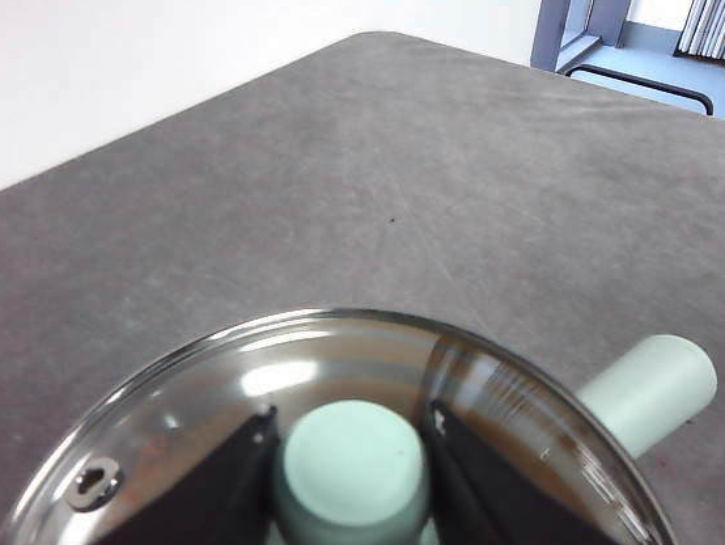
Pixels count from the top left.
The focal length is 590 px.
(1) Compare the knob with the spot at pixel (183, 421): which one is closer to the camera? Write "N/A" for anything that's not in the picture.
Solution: I'd say the knob.
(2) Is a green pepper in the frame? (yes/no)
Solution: No
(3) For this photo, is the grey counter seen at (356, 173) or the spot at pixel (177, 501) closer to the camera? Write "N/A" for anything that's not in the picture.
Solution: The spot at pixel (177, 501) is in front.
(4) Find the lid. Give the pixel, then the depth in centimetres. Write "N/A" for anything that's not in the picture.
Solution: (329, 370), 18.3cm
